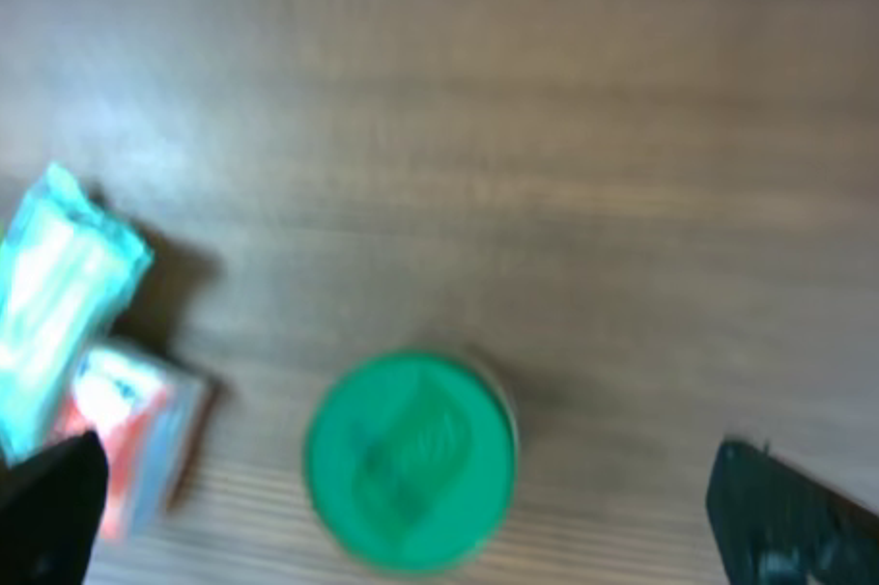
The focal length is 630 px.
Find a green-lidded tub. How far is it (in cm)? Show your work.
Position in the image: (410, 437)
Edge pixels: (306, 462), (516, 462)
Size in pixels = 516 - 306 = 210 px
Real size ~ 6.3 cm
Distance = focal length * real size / size in pixels = 630 * 6.3 / 210 = 18.9 cm
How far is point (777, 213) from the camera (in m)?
0.258
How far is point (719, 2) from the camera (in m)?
0.274
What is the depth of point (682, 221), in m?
0.264
